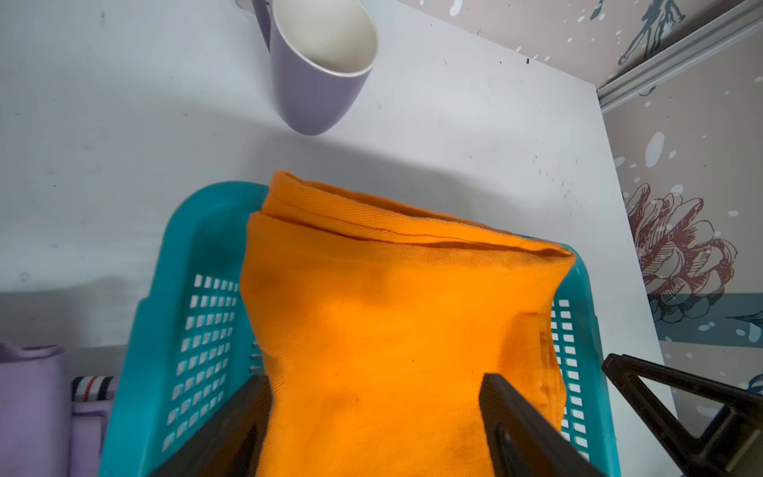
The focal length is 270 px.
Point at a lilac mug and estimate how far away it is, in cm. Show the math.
Pixel: (322, 35)
Edge pixels: (271, 70), (378, 44)
Span in the image = sqrt((378 - 271)**2 + (70 - 44)**2) = 110 px
Real span ~ 9.0 cm
Depth = focal length * real span / span in the image = 270 * 9.0 / 110 = 22.1 cm
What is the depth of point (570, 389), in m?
0.249
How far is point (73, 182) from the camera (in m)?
0.202
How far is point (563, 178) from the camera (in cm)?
47.3
